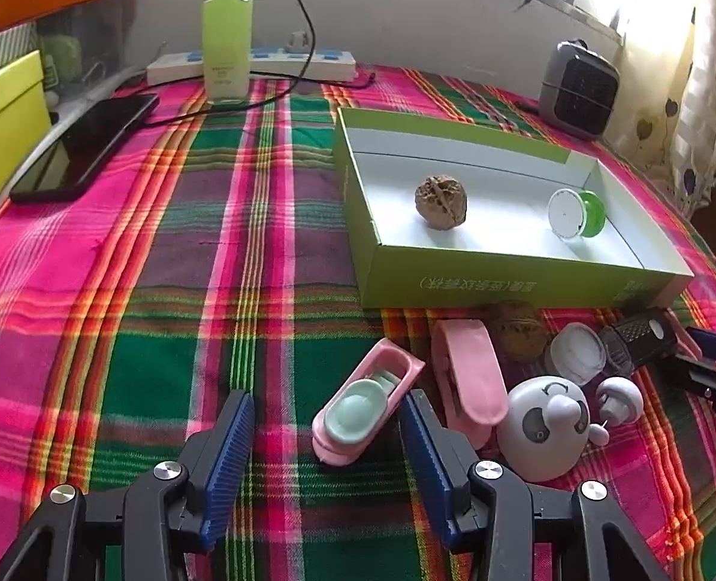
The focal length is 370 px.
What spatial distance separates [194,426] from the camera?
4.48 inches

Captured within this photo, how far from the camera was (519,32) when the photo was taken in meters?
0.520

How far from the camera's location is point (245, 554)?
0.290 ft

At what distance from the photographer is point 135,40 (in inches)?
16.91

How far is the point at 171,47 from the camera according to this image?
0.459m

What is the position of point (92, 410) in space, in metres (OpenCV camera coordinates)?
(-0.100, 0.045, 0.108)

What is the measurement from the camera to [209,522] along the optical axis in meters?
0.063

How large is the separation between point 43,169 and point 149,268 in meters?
0.163

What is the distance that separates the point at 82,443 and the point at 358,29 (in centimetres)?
64.9

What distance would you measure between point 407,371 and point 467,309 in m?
0.059

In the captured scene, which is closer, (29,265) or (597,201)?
(29,265)

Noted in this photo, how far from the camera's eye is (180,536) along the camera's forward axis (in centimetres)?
5.7

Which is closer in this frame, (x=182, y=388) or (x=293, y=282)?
(x=182, y=388)

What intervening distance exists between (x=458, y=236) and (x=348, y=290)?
0.080 meters

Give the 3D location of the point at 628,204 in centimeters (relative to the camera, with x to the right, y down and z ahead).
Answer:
(23.0, -7.4, 24.5)

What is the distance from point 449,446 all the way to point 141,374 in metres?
0.113

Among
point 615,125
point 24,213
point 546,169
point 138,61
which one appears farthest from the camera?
point 615,125

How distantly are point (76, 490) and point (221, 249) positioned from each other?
135 millimetres

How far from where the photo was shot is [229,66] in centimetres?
27.8

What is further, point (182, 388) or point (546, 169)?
point (546, 169)

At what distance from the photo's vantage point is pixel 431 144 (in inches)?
10.05

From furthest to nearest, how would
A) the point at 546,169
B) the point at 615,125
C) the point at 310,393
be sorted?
the point at 615,125
the point at 546,169
the point at 310,393

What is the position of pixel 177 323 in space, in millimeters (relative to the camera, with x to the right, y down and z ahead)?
(-75, 13, 141)
